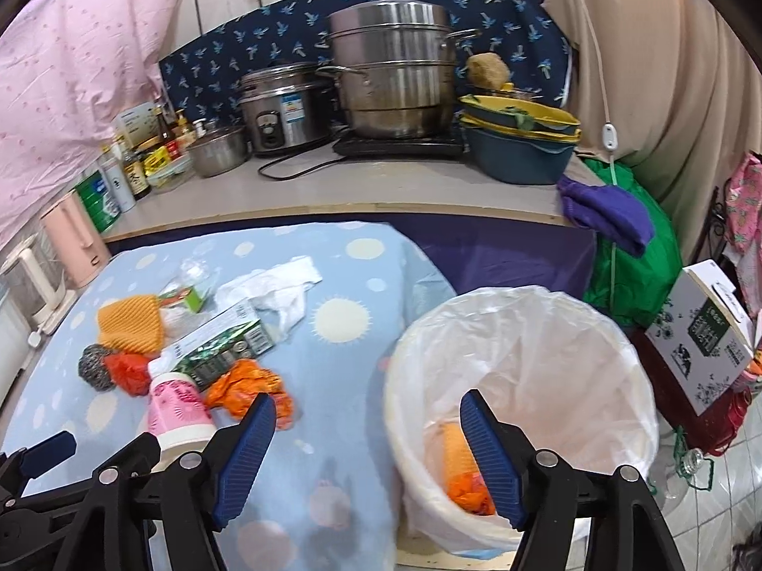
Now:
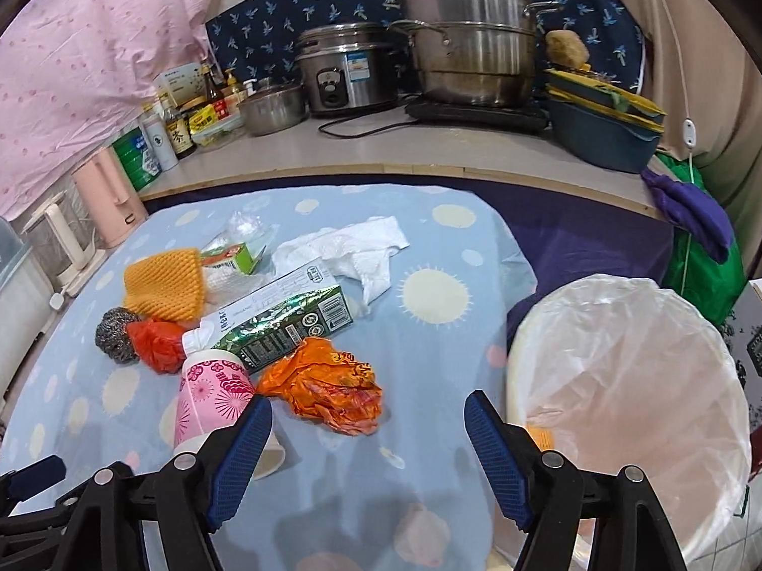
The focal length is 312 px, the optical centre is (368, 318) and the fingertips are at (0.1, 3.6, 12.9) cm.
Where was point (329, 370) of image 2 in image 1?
[252, 382]
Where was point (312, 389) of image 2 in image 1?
[241, 397]
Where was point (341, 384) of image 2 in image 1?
[260, 392]
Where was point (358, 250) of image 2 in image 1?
[279, 288]
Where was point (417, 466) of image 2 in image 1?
[322, 451]
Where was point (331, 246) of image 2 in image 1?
[259, 286]
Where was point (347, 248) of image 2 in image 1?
[270, 287]
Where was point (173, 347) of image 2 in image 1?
[142, 373]
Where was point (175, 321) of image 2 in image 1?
[142, 353]
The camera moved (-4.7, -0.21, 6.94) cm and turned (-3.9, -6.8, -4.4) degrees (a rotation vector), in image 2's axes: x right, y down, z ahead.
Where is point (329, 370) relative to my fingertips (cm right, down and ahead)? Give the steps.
Match in image 1: (252, 382)
Lens distortion: too large to triangulate
Depth by eye ≈ 19.1 cm
Right of the camera = (x − centre x) × depth / focal length = (329 − 368) × 19.1 / 312 = -2.4 cm
Down from the camera = (y − centre y) × depth / focal length = (370 − 318) × 19.1 / 312 = 3.2 cm
From the fingertips = (right, down, depth) − fingertips = (-2.4, 3.2, 19.1) − (0.1, 3.6, 12.9) = (-2.5, -0.4, 6.2) cm
Would the fingertips close on that exact spot? no
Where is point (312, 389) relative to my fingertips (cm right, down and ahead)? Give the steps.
Match in image 1: (241, 397)
Lens distortion: too large to triangulate
Depth by eye ≈ 18.0 cm
Right of the camera = (x − centre x) × depth / focal length = (312 − 368) × 18.0 / 312 = -3.2 cm
Down from the camera = (y − centre y) × depth / focal length = (389 − 318) × 18.0 / 312 = 4.1 cm
From the fingertips = (right, down, depth) − fingertips = (-3.2, 4.1, 18.0) − (0.1, 3.6, 12.9) = (-3.3, 0.5, 5.1) cm
Would the fingertips close on that exact spot? no
